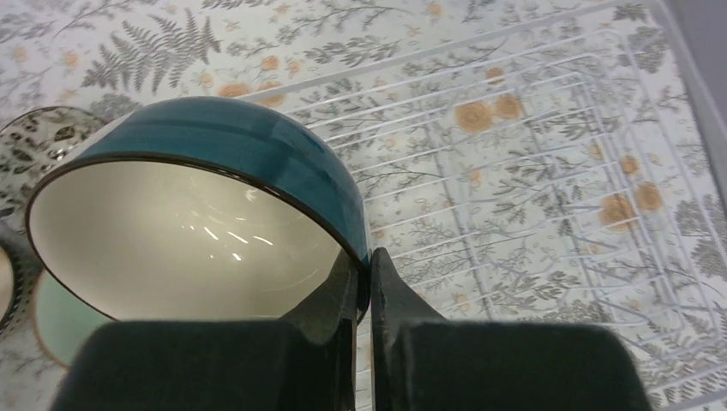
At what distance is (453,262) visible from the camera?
37.6 centimetres

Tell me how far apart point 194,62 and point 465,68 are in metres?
0.30

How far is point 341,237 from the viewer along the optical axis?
112mm

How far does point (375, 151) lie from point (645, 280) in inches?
12.04

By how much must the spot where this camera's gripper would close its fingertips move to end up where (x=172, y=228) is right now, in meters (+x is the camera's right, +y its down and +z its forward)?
(-0.087, -0.010, 0.018)

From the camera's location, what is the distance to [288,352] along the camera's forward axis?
3.3cm

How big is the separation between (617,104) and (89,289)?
493mm

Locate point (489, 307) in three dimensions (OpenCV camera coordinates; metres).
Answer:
(0.121, 0.098, 0.368)

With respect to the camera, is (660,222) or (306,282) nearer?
(306,282)

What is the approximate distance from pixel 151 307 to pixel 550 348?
172 mm

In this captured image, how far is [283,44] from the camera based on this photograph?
1.372ft

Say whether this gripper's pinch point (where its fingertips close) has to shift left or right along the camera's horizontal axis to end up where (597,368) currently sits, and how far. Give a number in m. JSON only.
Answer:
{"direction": "right", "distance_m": 0.020}

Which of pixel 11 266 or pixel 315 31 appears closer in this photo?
pixel 11 266

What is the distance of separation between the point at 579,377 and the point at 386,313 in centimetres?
5.3

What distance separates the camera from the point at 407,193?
0.39m

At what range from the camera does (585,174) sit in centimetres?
39.4

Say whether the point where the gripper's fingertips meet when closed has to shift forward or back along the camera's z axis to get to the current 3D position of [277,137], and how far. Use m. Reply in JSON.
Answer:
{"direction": "back", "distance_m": 0.035}

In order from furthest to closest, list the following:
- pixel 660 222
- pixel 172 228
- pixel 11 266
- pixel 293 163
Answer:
pixel 660 222, pixel 11 266, pixel 172 228, pixel 293 163

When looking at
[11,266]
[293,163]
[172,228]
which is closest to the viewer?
[293,163]

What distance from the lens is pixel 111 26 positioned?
1.376 feet

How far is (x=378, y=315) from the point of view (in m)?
0.08

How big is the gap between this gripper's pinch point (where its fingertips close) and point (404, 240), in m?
0.23

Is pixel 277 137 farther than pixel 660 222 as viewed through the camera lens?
No

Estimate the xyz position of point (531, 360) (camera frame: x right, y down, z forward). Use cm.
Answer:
(1.4, 1.3, 3.2)

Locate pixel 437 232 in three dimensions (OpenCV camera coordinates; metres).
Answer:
(0.072, 0.023, 0.381)

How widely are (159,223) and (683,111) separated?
520mm

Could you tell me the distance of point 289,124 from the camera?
0.12 metres
